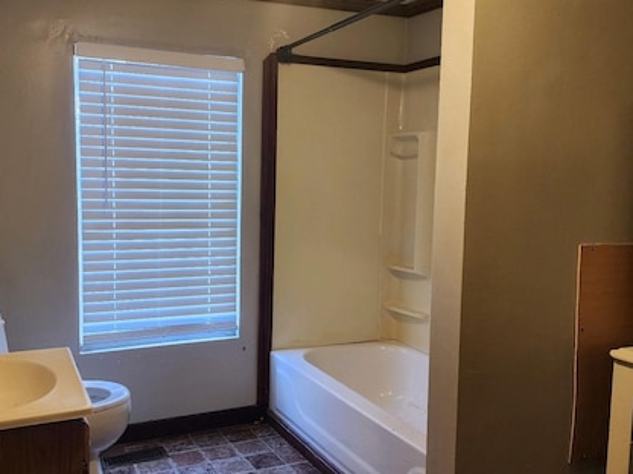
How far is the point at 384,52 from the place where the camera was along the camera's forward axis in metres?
3.55

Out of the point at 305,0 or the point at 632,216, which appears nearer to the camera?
the point at 632,216

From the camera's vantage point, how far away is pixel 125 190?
2984 mm

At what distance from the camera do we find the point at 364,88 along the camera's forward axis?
3.49 metres

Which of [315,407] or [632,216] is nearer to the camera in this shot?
[632,216]

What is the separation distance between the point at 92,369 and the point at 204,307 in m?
0.67

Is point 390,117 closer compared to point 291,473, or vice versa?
point 291,473

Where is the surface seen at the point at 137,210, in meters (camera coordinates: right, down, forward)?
(-0.93, -0.14, 3.02)

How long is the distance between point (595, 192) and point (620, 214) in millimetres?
128

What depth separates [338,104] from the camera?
342 cm

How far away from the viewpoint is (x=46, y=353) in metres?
1.87

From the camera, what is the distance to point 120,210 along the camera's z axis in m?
2.98

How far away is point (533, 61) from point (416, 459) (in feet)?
4.73

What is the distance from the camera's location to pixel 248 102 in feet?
10.5

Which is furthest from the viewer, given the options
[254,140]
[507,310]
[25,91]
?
[254,140]

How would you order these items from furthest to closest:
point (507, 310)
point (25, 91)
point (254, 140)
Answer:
point (254, 140) → point (25, 91) → point (507, 310)

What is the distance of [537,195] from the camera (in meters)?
1.81

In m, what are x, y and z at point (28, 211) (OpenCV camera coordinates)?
(-1.40, -0.12, 2.79)

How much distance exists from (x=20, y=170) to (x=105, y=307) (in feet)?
2.62

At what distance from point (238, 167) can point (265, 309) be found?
811mm

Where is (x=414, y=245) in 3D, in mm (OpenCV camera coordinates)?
(562, 48, 3464)

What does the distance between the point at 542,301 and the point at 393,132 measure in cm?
192

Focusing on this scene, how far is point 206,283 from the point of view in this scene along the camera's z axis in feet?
10.6
